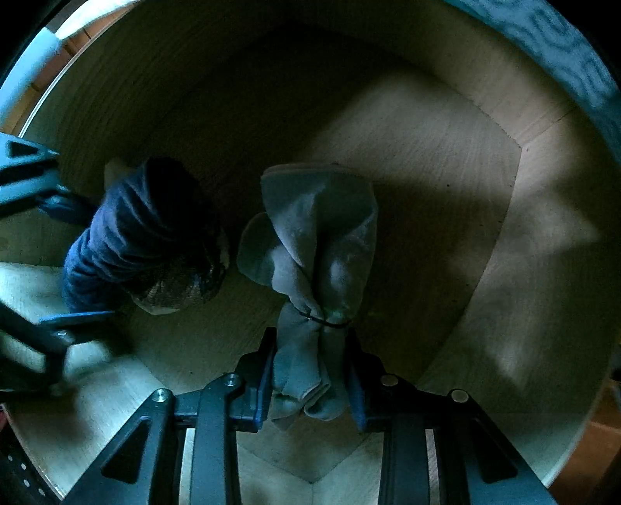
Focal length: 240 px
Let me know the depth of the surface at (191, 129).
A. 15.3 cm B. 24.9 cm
A. 15.3 cm
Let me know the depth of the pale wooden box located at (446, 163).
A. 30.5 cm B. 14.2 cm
B. 14.2 cm
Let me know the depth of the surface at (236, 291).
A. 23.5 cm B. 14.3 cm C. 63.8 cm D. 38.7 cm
B. 14.3 cm
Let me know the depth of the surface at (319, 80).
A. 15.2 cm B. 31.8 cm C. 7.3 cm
A. 15.2 cm
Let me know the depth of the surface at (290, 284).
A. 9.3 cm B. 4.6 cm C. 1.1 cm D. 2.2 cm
A. 9.3 cm
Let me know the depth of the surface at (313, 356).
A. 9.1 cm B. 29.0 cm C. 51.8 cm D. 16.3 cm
A. 9.1 cm
